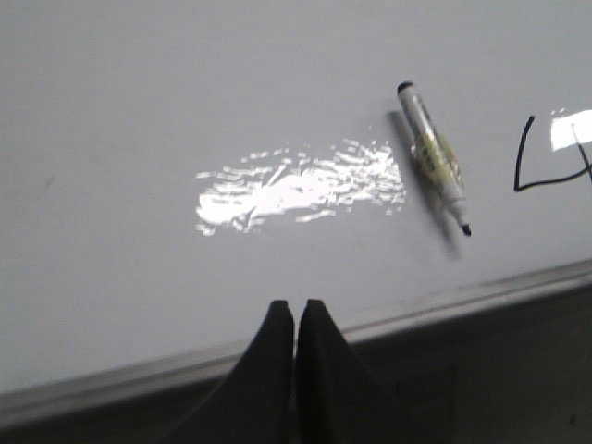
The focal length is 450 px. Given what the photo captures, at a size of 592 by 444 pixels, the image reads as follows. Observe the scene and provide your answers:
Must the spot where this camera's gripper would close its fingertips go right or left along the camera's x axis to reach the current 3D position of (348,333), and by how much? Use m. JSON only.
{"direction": "right", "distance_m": 0.031}

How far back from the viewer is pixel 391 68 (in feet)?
1.25

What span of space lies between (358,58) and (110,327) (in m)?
0.27

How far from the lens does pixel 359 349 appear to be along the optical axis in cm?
27.4

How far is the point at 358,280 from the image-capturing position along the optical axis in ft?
0.96

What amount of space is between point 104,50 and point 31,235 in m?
0.15

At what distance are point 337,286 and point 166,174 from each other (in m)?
0.14

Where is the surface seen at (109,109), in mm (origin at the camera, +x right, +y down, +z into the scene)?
(-130, -65, 319)

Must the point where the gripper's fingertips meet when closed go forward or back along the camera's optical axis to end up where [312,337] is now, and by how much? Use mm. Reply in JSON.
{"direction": "back", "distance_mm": 24}

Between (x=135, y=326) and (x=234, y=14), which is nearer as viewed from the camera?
(x=135, y=326)

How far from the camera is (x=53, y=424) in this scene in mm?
231

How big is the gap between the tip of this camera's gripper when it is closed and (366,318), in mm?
175

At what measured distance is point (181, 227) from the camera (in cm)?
29.1

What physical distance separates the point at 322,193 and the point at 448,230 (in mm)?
92

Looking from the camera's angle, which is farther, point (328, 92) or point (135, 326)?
point (328, 92)

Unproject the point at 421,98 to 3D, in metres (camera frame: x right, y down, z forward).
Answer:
(0.101, -0.085, 0.372)

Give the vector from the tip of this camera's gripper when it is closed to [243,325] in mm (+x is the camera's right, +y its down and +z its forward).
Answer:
(-31, 39, 154)

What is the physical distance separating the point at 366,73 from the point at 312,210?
0.14m

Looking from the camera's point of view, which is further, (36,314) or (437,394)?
(437,394)

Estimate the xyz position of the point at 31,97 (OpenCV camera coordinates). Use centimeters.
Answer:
(-18.0, -7.2, 31.4)

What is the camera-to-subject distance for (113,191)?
29.4 centimetres

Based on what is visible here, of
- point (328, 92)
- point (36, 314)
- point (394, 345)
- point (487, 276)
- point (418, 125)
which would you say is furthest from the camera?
point (328, 92)

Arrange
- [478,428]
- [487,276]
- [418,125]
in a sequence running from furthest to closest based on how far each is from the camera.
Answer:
[478,428]
[418,125]
[487,276]

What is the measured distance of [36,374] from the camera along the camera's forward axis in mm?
243

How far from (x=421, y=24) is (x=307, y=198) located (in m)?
0.21

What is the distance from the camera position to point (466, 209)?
0.33 metres

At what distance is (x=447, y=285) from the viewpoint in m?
0.30
